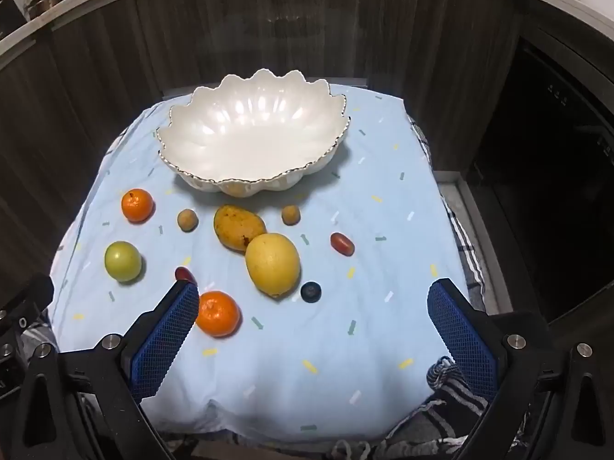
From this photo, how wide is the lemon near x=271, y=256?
0.052 m.
